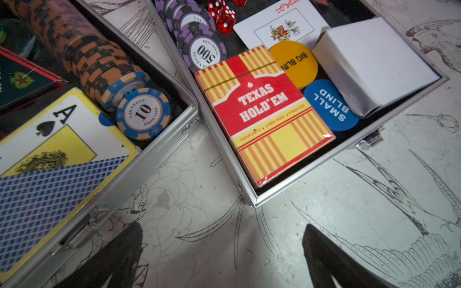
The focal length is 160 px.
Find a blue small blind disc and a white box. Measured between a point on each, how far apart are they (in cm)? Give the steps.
Blue small blind disc: pixel (329, 107), depth ≈ 13.4 cm
White box: pixel (373, 62), depth ≈ 12.8 cm
Offset across the image ≈ 4.5 cm
Depth offset = 13.4 - 12.8 = 0.6 cm
Distance = √(offset across the image² + depth offset²) = √(4.5² + 0.6²) = 4.5 cm
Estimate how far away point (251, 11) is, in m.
0.18
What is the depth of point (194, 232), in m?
0.12
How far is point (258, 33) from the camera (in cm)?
16.9
